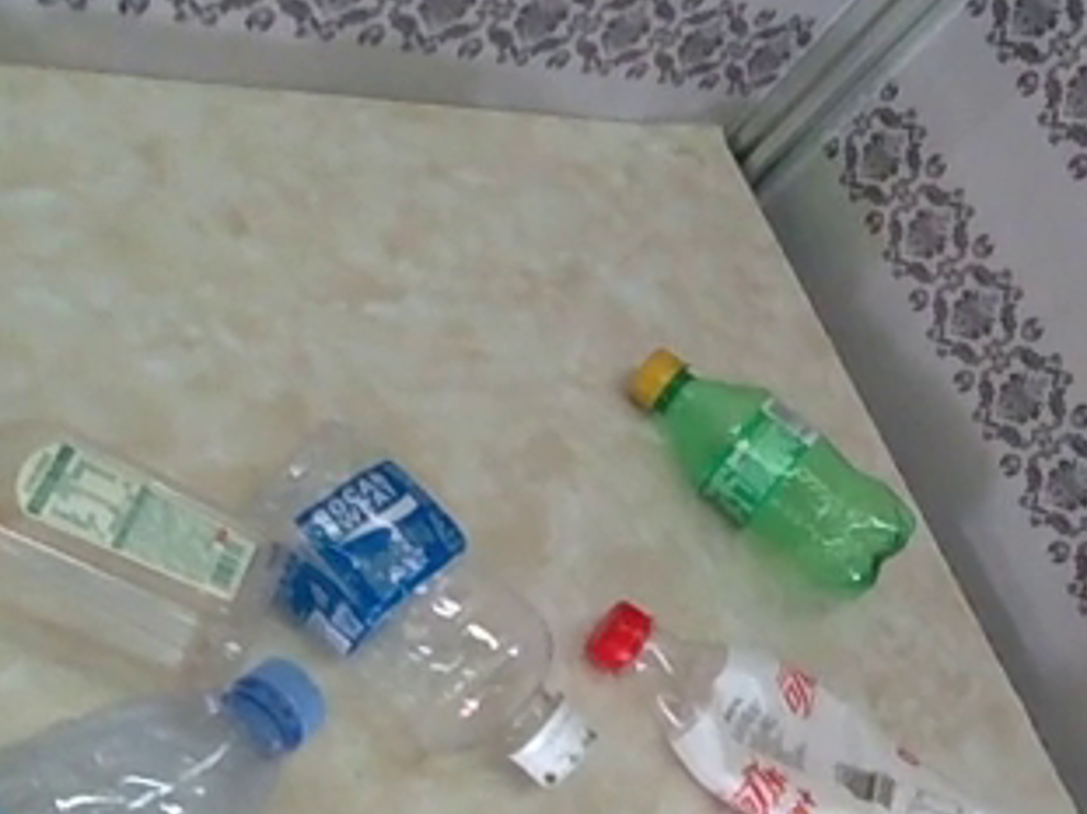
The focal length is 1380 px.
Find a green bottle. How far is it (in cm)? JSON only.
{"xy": [746, 452], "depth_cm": 67.8}
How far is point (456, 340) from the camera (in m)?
0.67
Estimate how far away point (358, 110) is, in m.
0.70
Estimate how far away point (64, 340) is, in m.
0.54
